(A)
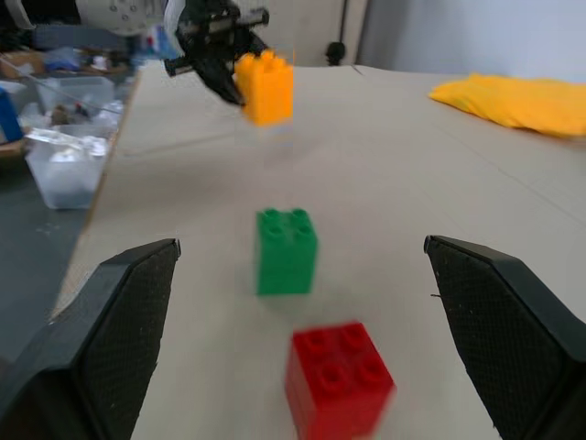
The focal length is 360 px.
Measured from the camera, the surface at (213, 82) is 11.3 inches away.
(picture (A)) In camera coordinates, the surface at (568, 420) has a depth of 2.3 inches.
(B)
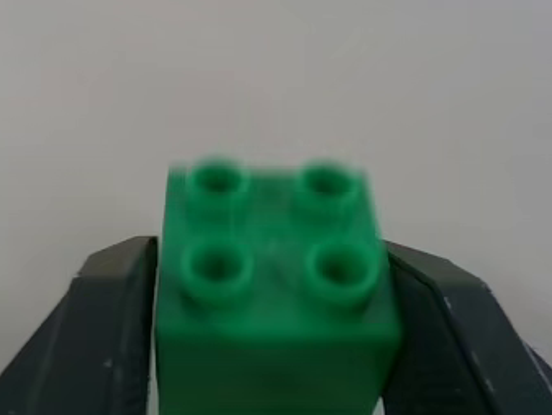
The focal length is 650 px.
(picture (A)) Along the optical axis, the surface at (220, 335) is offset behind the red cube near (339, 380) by 2.3 inches.
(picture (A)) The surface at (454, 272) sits 3.5 inches from the camera.
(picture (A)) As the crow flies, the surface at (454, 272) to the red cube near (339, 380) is 2.4 inches.
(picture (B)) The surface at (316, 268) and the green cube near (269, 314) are 0.3 inches apart.
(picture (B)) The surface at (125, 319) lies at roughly 2.8 inches from the camera.
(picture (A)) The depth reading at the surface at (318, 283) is 8.8 inches.
